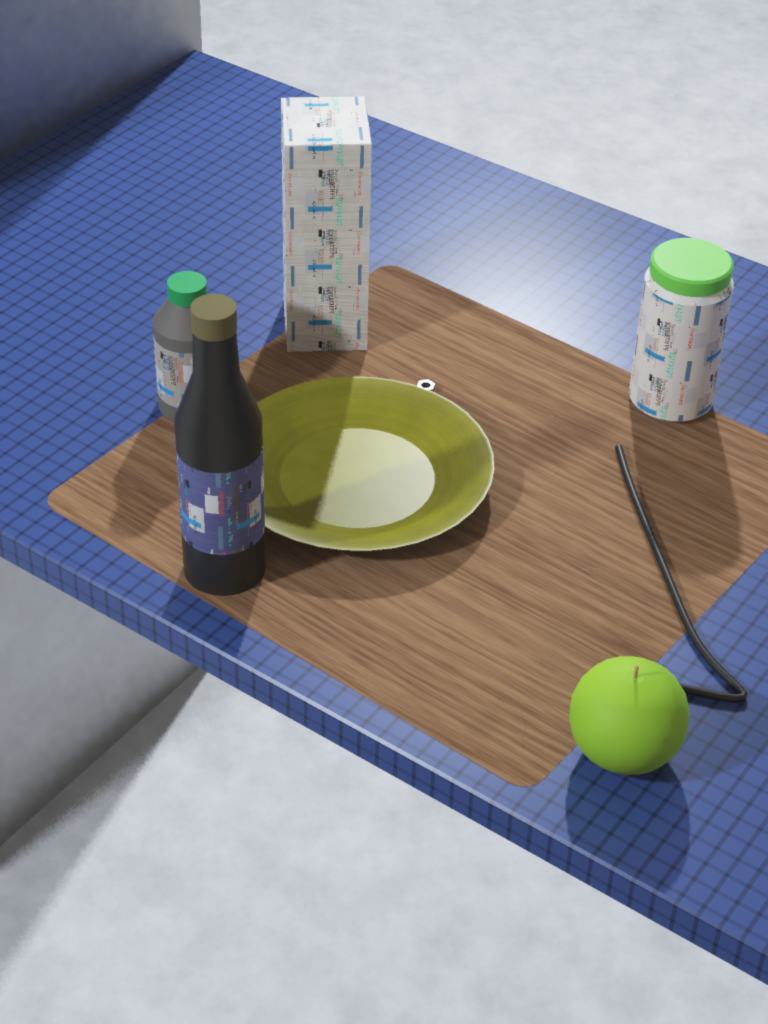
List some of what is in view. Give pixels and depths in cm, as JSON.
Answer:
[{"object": "bottle", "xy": [220, 459], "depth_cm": 127.0}, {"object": "plate", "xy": [369, 463], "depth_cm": 146.4}]

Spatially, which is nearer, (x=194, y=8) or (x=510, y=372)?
(x=510, y=372)

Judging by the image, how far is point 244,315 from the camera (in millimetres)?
1616

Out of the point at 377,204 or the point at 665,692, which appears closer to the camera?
the point at 665,692

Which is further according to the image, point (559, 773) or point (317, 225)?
point (317, 225)

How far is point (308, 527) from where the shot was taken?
1.396 meters

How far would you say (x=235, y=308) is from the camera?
122.3 cm

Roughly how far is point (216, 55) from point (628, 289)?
2360 millimetres

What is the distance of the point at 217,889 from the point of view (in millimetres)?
2254

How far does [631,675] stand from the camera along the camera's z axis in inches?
47.39

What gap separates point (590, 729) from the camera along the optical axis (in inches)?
47.26

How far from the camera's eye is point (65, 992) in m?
2.140

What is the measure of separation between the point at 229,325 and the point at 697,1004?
1239mm

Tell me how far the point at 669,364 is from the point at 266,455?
0.323 m

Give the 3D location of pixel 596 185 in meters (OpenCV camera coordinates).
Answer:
(0.394, -0.605, 3.488)

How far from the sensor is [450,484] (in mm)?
1439

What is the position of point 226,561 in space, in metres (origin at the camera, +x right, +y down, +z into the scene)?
(-0.111, 0.035, 1.332)

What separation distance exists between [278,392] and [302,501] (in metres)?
0.115
